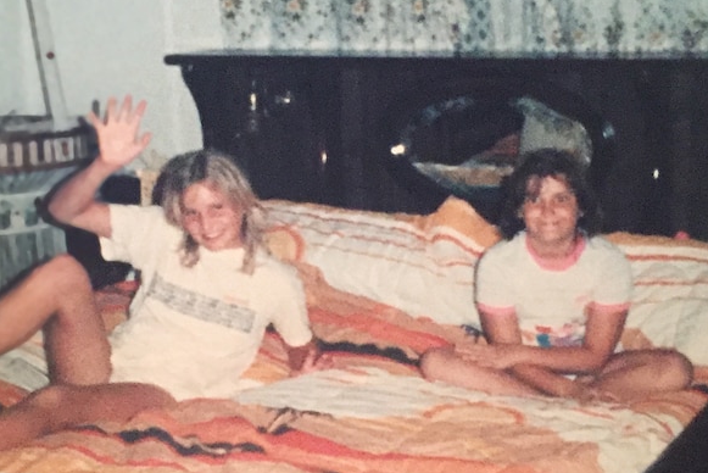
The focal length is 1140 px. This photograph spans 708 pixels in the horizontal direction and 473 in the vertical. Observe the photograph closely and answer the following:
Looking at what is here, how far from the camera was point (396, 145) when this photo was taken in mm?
3095

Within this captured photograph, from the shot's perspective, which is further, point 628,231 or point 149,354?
point 628,231

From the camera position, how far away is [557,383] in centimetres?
231

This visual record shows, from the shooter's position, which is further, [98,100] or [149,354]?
[98,100]

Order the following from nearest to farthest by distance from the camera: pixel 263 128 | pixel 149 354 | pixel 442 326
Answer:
pixel 149 354 < pixel 442 326 < pixel 263 128

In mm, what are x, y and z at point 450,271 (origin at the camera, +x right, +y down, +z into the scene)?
(233, 84, 2770)

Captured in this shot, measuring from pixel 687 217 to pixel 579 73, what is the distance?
437 mm

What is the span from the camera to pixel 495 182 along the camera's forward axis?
3.01 metres

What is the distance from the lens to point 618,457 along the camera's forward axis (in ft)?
6.35

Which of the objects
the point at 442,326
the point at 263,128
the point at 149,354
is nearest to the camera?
the point at 149,354

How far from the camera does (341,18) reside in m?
3.22

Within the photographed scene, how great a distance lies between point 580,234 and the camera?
2.48 meters

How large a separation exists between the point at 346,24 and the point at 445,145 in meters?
0.46

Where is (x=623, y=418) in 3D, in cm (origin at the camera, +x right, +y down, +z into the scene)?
(49, 33, 209)

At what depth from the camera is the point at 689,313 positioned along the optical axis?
251 cm

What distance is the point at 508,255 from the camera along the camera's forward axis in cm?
251

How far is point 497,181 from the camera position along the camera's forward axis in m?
3.01

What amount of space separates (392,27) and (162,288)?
1.16m

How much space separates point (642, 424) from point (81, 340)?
1.09m

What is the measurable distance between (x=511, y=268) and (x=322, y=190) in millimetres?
871

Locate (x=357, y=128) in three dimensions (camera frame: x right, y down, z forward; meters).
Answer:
(0.01, -0.30, 3.15)

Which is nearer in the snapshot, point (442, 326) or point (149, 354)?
point (149, 354)

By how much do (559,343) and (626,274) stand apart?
0.20m
